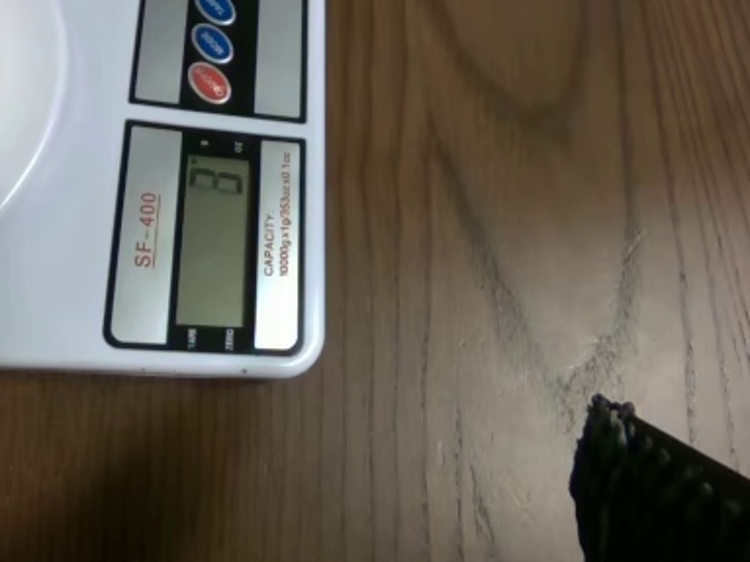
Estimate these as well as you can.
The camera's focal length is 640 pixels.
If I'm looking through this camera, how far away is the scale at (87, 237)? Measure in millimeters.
179mm
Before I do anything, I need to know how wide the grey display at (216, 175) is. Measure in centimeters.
1.8cm
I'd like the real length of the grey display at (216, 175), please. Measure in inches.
2.0in
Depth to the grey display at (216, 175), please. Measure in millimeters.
193mm
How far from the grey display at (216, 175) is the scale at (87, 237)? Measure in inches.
1.7in
